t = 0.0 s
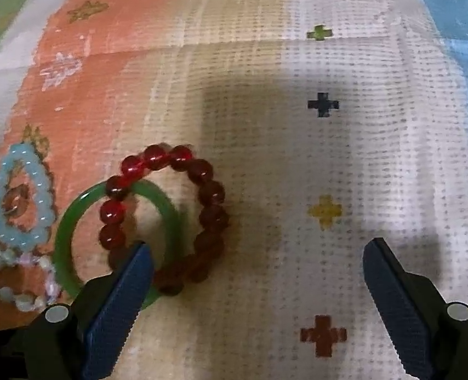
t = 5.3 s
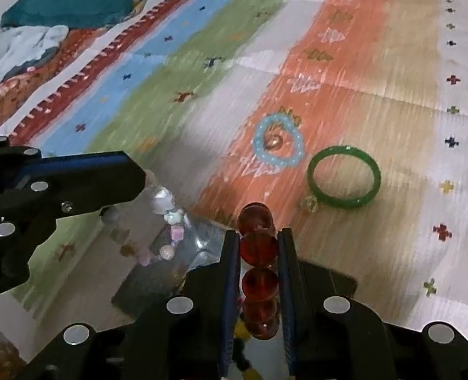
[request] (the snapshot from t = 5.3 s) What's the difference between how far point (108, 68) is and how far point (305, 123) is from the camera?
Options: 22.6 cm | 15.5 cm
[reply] 15.5 cm
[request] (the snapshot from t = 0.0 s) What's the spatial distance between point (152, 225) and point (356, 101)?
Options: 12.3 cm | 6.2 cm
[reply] 12.3 cm
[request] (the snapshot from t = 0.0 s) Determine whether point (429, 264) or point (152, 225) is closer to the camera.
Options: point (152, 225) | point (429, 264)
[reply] point (429, 264)
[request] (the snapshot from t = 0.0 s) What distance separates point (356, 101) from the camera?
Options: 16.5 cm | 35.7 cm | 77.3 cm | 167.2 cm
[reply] 16.5 cm
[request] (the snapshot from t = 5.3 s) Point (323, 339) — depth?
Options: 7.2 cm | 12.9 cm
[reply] 7.2 cm
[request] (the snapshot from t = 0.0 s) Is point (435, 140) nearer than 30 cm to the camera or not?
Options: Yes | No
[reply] Yes
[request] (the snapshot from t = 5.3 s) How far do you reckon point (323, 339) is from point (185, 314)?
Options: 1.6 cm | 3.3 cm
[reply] 3.3 cm
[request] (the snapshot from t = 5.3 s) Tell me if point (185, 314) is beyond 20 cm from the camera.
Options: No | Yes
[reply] No
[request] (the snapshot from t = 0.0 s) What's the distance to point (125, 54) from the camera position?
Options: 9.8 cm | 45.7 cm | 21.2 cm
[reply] 21.2 cm
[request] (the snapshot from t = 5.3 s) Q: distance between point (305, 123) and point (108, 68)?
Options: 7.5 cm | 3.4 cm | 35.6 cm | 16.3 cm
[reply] 35.6 cm
